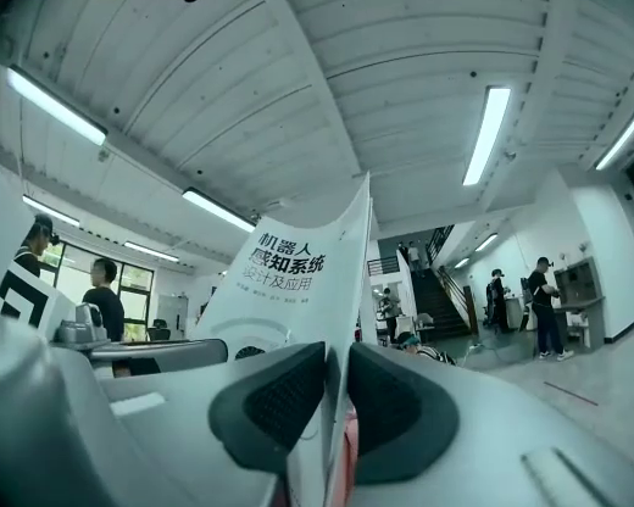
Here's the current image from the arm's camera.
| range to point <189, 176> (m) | 1.936 |
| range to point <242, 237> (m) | 3.431 |
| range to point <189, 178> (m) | 1.950 |
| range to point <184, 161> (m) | 1.730 |
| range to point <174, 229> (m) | 3.005 |
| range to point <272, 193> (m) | 2.373 |
